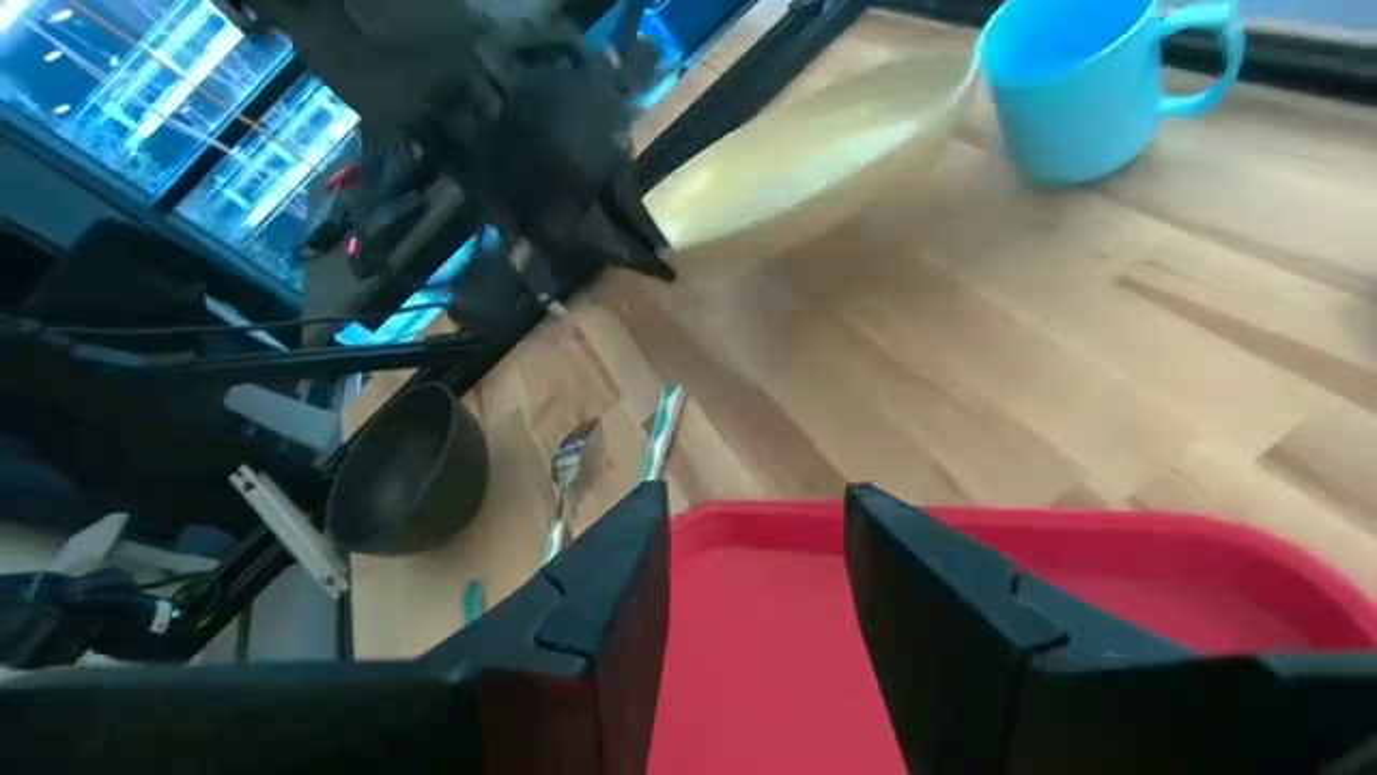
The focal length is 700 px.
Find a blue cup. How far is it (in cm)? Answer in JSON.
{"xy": [1063, 143], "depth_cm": 38.4}
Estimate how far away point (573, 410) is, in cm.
58.3
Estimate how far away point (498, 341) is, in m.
0.690
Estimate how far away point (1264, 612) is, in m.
0.263
